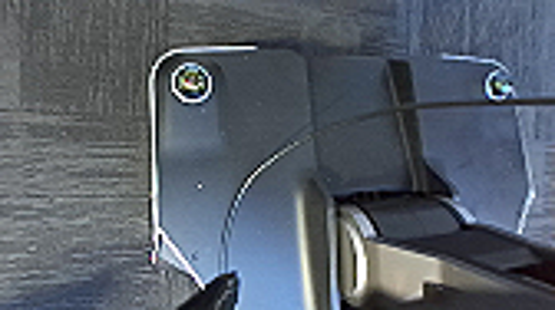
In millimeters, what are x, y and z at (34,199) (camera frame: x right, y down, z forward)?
(-485, 74, 597)

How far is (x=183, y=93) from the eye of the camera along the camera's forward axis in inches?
15.95

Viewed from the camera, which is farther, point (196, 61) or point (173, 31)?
point (173, 31)

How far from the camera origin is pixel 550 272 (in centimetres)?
27.1

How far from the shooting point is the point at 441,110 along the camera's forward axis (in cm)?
52.2

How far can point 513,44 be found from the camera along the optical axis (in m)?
0.981

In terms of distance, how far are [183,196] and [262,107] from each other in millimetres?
171

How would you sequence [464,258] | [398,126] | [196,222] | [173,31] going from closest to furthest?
[464,258]
[196,222]
[398,126]
[173,31]

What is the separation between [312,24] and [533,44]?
2.728 feet

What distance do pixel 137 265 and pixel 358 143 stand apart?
0.541m

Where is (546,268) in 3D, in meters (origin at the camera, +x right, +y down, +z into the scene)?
(0.255, 0.099, 0.274)

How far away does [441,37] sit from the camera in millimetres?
891

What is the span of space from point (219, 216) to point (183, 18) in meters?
0.502

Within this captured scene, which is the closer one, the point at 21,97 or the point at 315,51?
the point at 21,97

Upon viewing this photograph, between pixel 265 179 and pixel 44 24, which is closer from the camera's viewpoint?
pixel 265 179

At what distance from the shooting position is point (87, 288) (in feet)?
2.065

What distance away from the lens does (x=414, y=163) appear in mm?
515

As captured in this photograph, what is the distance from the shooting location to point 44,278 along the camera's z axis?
23.86 inches

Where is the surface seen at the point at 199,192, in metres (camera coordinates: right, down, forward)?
(-0.100, 0.040, 0.402)

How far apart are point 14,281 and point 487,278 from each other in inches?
31.17

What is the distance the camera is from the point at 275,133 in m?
0.441

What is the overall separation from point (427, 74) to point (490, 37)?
0.650m

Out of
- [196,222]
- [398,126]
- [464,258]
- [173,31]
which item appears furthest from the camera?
[173,31]
